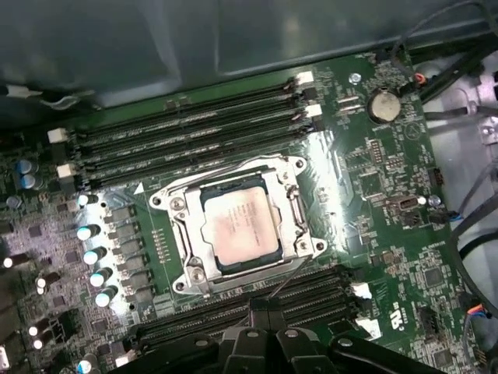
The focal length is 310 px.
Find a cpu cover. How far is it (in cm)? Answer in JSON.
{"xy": [234, 174], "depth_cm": 19.5}
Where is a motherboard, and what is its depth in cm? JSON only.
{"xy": [373, 202], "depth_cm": 20.9}
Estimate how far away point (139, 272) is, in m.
0.19
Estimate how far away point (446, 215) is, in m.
0.20
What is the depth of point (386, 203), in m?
0.21
